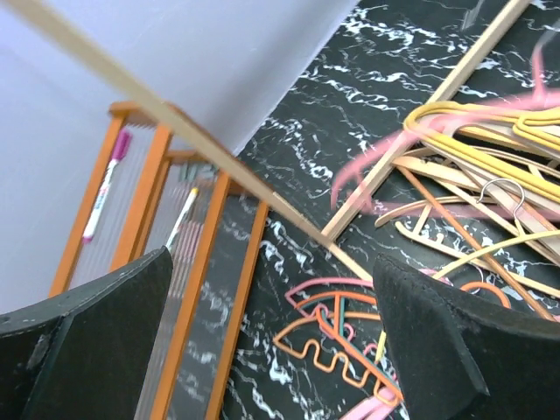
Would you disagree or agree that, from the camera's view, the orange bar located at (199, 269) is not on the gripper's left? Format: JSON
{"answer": "disagree"}
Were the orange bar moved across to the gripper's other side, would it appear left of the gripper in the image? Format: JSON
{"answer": "no"}
